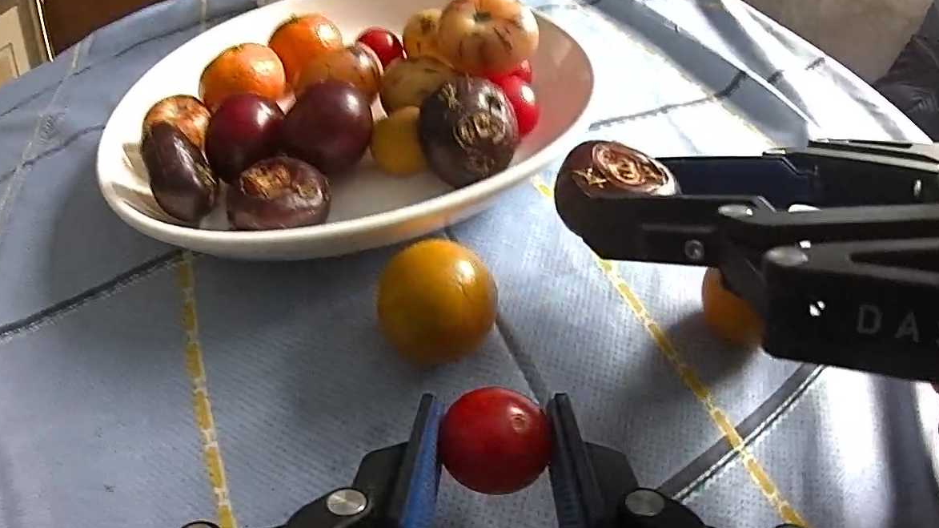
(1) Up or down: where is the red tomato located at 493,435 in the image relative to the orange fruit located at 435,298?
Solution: Down
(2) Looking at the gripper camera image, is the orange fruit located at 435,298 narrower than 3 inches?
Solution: Yep
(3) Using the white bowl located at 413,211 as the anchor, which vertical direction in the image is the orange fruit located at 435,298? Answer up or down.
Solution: Down
